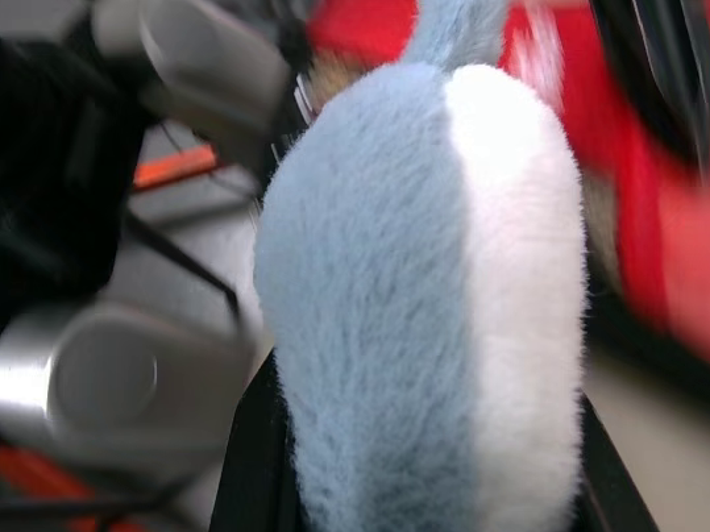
### depth of the spot at (108,349) relative to the blue-white plush toy located at (434,315), how much more
Round it.
19 centimetres

### depth of the spot at (5,436) relative to the spot at (626,519), how much more
Round it.
18 centimetres

### What depth would a depth sensor at the camera report for the spot at (586,518)? Round it.
6 centimetres

### depth from camera for the spot at (264,248)
Round it.
6 centimetres

### i need the depth for the spot at (278,352)
Round it.
6 centimetres

